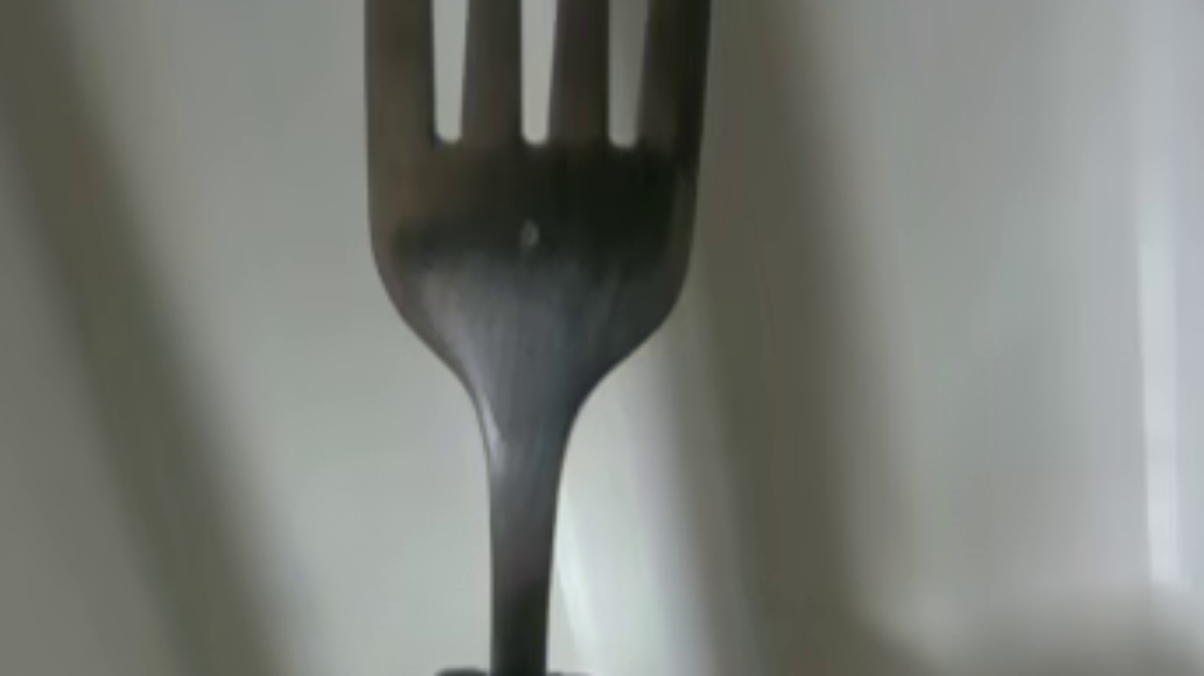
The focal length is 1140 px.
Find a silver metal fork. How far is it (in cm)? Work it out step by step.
Location: (530, 232)
Edges: (394, 300), (671, 305)
Size in the image = √((671 - 394)² + (305 - 300)²) = 277 px
Real size ≈ 2.1 cm
Depth = focal length × real size / size in the image = 1140 × 2.1 / 277 = 8.6 cm
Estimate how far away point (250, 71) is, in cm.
17.9
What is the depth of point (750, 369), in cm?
19.4
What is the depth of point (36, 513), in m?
0.19
